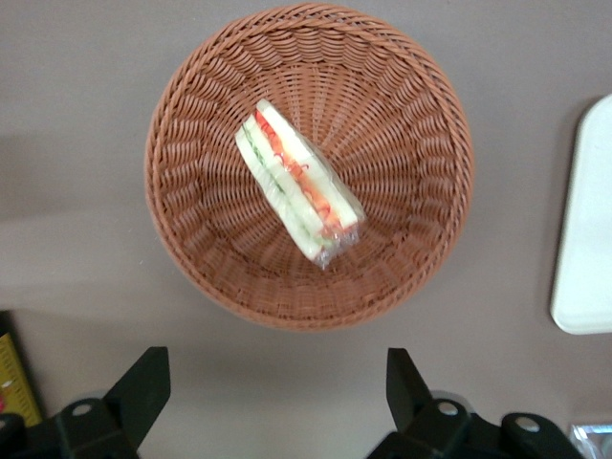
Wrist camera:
**Question:** Hit the cream tray at pixel <588, 239> from its right side, as seen in the image: would it move toward the picture's middle?
A. no
B. yes
**Answer:** B

**Question:** Which side of the image centre is crowded by the round reddish-brown wicker basket at pixel <190, 114>, left or right?
A. right
B. left
**Answer:** B

**Question:** To slide the round reddish-brown wicker basket at pixel <190, 114> toward the centre of the photo, which side of it should I push, left or right?
A. right
B. left
**Answer:** B

